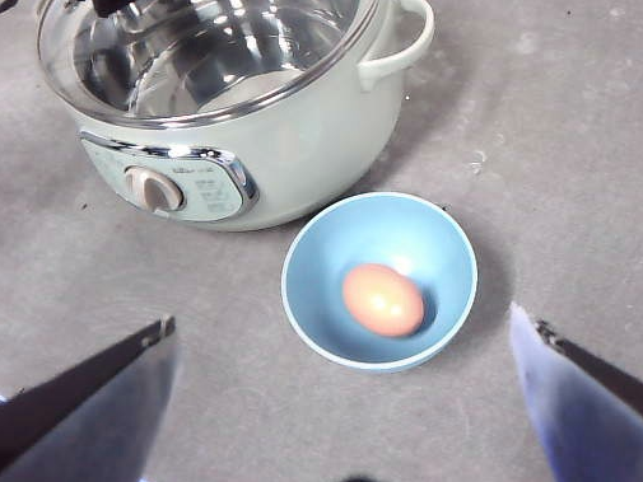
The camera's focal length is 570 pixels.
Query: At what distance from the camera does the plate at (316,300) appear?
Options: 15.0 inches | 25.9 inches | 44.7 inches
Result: 15.0 inches
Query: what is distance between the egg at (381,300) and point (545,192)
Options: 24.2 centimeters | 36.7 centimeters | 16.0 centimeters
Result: 16.0 centimeters
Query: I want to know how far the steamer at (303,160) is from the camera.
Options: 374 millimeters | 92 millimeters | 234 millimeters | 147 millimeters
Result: 374 millimeters
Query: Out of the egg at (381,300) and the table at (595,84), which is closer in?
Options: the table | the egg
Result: the egg
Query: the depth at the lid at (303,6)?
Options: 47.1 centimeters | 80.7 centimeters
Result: 47.1 centimeters
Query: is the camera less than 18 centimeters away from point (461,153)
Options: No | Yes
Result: No
